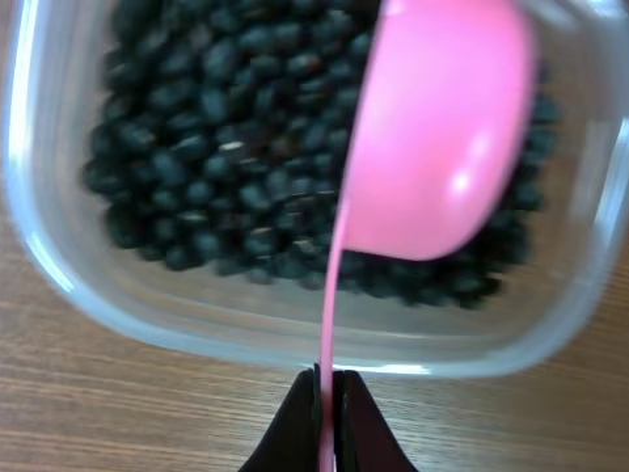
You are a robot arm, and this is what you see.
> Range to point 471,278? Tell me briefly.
Approximately 5.6 in.
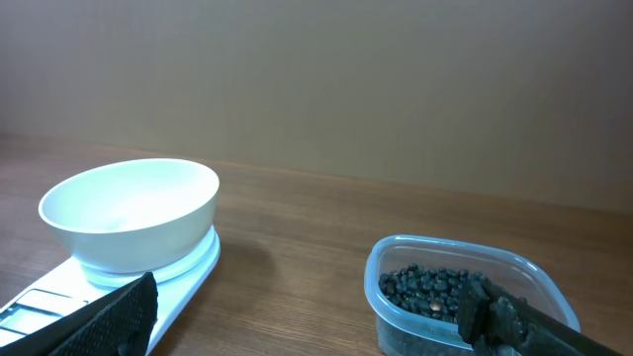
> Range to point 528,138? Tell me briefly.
Approximately 21.0 in.
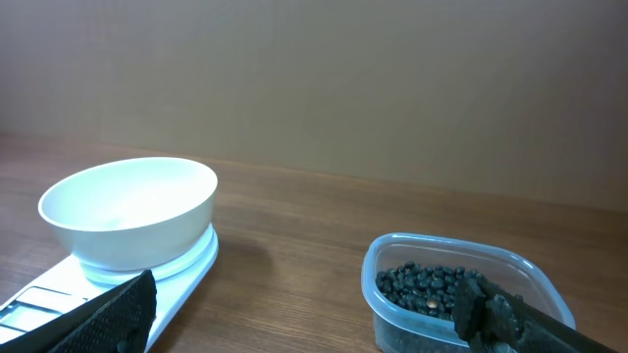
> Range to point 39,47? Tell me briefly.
Approximately 26.7 in.
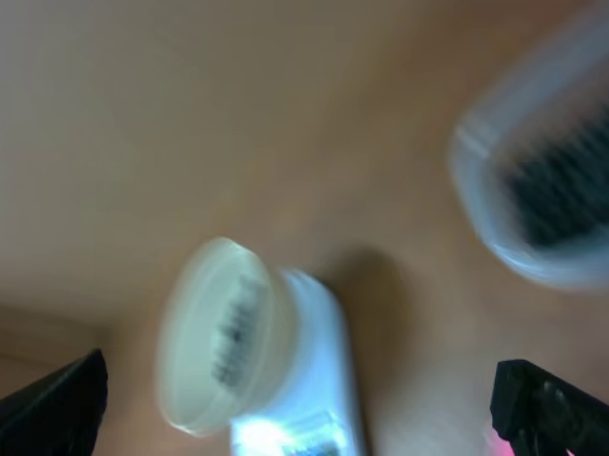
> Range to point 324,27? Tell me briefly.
Approximately 19.4 in.
